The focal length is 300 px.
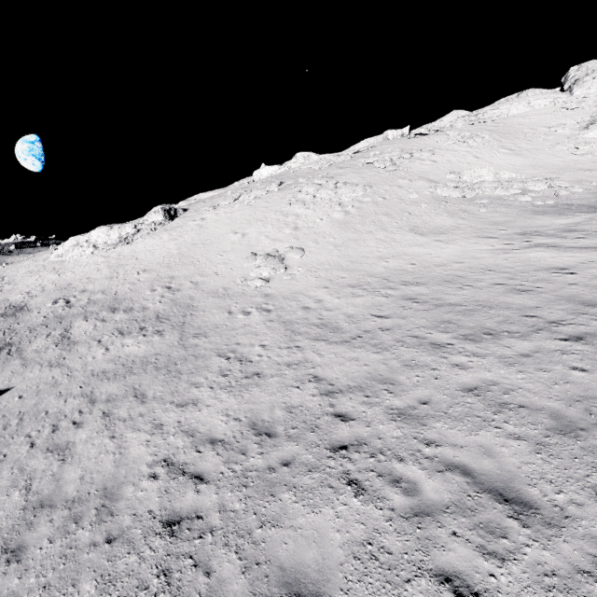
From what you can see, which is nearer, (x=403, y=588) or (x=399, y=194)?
(x=403, y=588)

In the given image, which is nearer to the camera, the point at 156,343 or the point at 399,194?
the point at 156,343

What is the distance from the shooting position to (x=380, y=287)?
16.0 meters

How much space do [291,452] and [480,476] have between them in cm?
430

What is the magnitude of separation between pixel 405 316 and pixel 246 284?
1033 cm

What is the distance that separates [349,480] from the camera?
6.76 meters

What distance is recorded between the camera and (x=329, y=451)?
7598mm

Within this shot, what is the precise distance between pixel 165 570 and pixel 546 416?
903 cm

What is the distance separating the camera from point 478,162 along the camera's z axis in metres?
31.2

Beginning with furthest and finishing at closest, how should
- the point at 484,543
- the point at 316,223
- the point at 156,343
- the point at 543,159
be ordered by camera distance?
the point at 543,159 → the point at 316,223 → the point at 156,343 → the point at 484,543

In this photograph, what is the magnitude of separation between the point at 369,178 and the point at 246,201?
13.3 metres

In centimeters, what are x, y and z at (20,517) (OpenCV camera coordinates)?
(-707, 555, 757)

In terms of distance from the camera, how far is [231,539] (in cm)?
611

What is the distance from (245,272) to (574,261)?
58.8ft

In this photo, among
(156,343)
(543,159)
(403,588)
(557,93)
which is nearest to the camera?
(403,588)

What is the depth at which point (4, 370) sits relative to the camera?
47.1ft

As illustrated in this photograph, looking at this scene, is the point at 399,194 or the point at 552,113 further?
the point at 552,113

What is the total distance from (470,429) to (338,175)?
1209 inches

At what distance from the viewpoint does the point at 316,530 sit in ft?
19.5

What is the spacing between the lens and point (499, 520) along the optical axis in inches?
216

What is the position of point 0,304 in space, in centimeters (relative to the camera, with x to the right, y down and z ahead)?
(-2342, 48, 2345)

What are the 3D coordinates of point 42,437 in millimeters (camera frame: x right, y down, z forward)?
(-8672, 4691, 10109)

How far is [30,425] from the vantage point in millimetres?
10695
